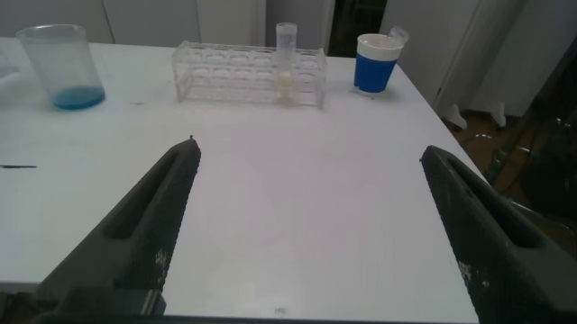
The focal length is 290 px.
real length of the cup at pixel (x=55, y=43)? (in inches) 4.8 in
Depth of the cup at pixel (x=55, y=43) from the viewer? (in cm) 38.1 cm
